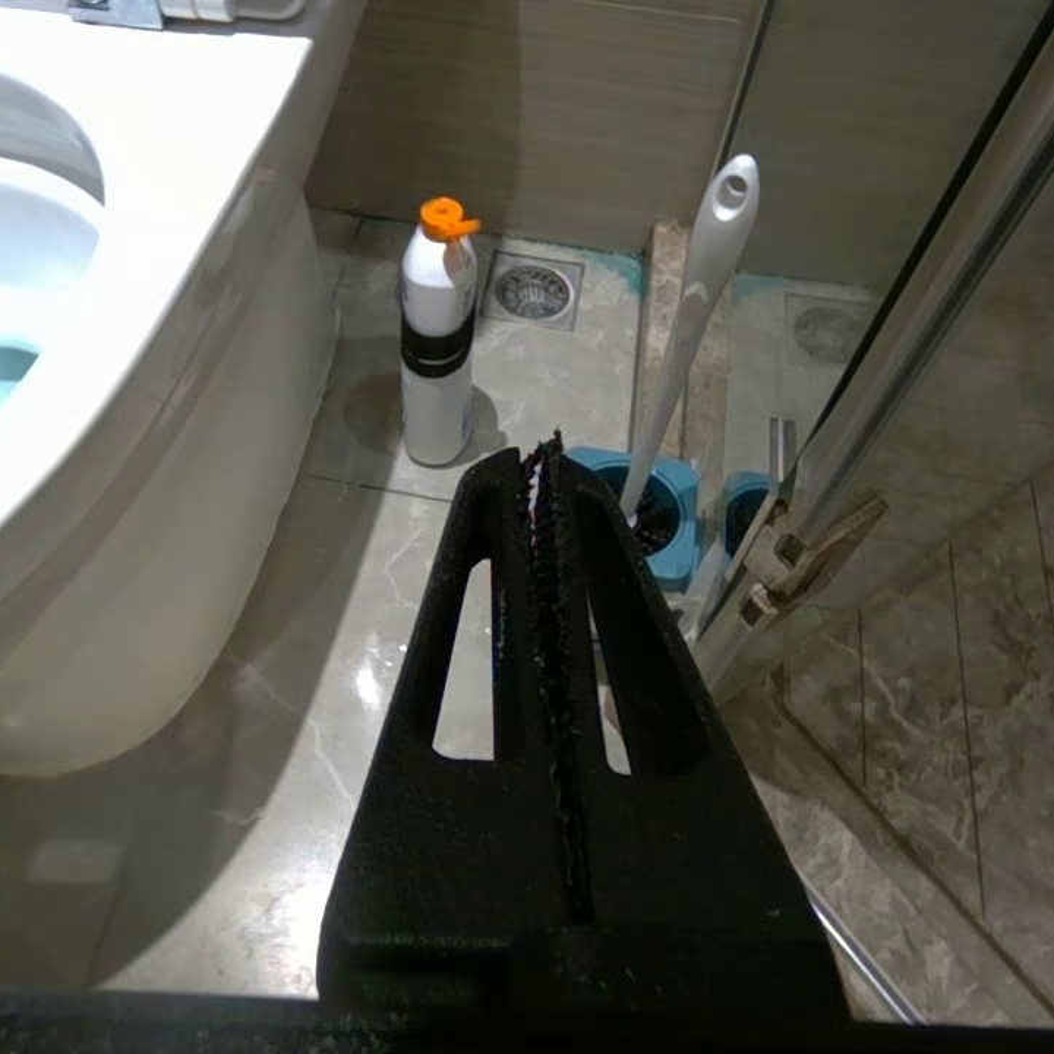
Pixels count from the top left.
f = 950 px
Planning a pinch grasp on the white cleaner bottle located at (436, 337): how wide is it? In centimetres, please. 5.9 cm
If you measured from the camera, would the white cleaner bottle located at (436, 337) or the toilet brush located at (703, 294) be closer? the toilet brush
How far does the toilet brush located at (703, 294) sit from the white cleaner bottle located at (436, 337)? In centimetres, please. 27.0 cm
